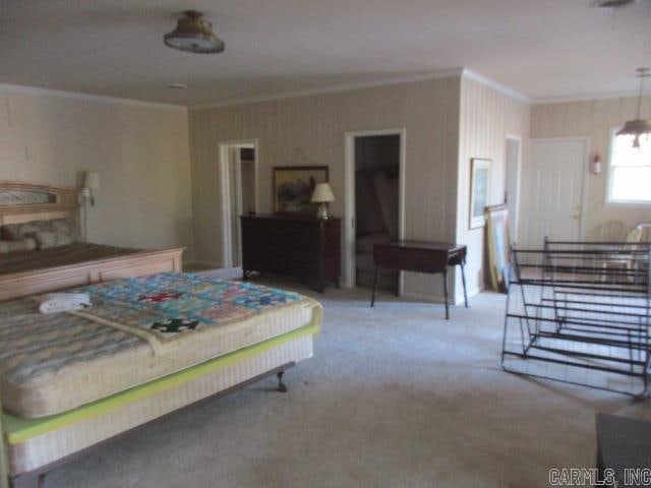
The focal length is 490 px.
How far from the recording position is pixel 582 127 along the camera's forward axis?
267 inches

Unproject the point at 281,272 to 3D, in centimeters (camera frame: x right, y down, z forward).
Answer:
(-55, 36, 609)

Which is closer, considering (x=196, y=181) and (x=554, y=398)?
(x=554, y=398)

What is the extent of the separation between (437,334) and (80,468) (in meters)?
2.93

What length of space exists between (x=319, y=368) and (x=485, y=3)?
2686 millimetres

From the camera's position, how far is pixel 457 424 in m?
2.77

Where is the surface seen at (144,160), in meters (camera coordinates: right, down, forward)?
(-2.57, -1.19, 6.91)

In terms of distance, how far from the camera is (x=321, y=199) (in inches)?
228

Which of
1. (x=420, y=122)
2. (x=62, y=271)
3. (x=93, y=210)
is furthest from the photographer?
(x=93, y=210)

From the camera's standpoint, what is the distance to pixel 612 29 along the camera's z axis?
143 inches

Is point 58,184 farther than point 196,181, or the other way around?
point 196,181

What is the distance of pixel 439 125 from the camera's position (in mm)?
5164

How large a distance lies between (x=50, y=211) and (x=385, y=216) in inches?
161

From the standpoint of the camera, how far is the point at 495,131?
6.02 metres

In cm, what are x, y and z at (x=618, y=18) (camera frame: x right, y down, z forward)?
(204, -157, 338)

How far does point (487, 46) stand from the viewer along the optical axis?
4070 millimetres

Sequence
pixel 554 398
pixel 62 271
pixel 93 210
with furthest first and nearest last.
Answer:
pixel 93 210
pixel 62 271
pixel 554 398

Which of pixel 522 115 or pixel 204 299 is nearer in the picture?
pixel 204 299

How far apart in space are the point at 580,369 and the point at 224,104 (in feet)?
18.4

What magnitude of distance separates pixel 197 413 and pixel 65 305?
1064 mm

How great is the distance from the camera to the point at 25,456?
6.56 feet

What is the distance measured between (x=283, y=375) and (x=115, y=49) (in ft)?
9.95

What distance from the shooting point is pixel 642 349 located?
3.14m
